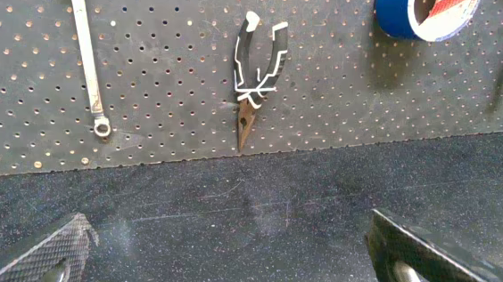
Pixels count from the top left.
> How far do I shift left or right to line up with the thin steel wrench seen at [84, 42]?
a: right 15.0 cm
b: left 15.0 cm
b
> remaining end effector advance to the thin steel wrench seen at [84, 42]?
a: 46.0 cm
b: 21.3 cm
b
